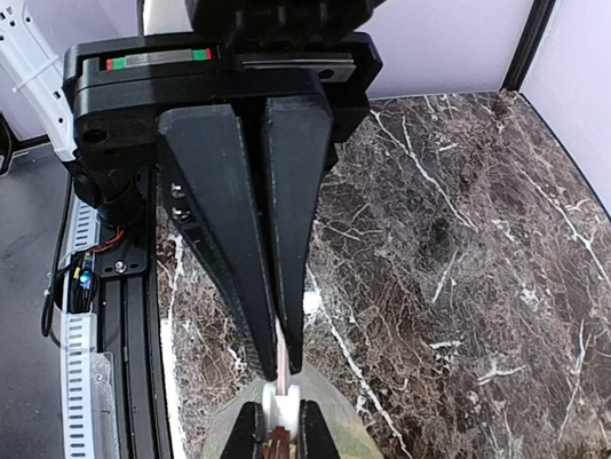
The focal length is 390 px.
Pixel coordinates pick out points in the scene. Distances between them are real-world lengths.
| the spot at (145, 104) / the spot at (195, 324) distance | 14.6 inches |
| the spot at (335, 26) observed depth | 2.6 inches |
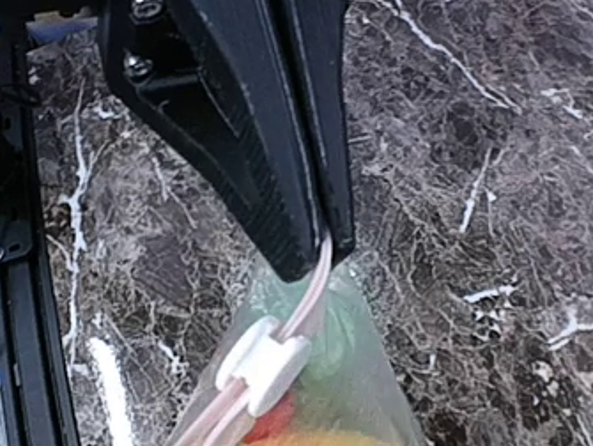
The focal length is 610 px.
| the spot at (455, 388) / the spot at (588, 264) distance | 5.6 inches |
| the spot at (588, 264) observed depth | 17.2 inches |
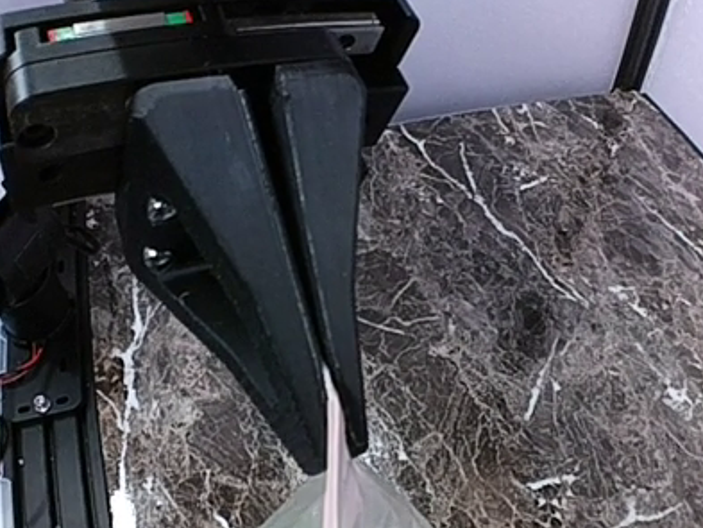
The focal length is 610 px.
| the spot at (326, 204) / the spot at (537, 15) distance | 26.2 inches |
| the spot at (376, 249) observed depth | 21.9 inches |
